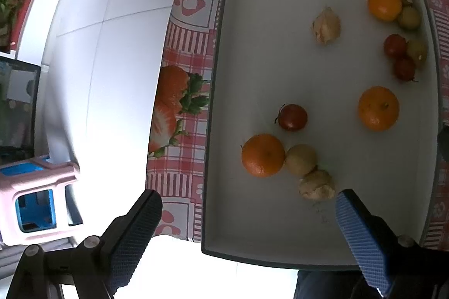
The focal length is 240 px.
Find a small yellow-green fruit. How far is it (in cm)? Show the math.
Pixel: (300, 160)
Edge pixels: (287, 168), (314, 150)
Span in the image = sqrt((314 - 287)^2 + (168 - 150)^2) = 32 px
Real span: about 2.7 cm
Distance from the camera = focal length * real span / span in the image = 240 * 2.7 / 32 = 20.2 cm
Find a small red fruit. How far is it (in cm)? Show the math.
Pixel: (293, 118)
Edge pixels: (279, 111), (306, 124)
Span in the image = sqrt((306 - 279)^2 + (124 - 111)^2) = 30 px
Real span: about 2.6 cm
Distance from the camera = focal length * real span / span in the image = 240 * 2.6 / 30 = 20.8 cm
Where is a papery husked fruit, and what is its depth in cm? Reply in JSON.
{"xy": [317, 185], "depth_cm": 18.1}
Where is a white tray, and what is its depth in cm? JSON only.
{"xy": [214, 111], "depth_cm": 20.2}
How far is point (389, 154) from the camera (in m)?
0.194
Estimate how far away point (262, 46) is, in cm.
21.9
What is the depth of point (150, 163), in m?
0.201
